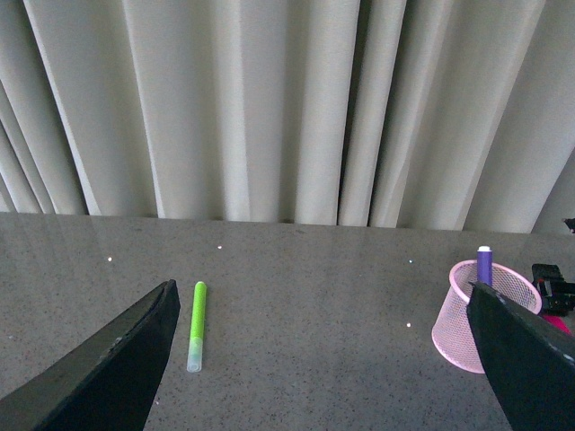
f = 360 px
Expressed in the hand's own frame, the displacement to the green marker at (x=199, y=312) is 12 cm to the left, 26 cm down and 26 cm forward.
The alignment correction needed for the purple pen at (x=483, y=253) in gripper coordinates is 21 cm to the right and 16 cm down.
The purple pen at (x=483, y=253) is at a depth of 40 cm.
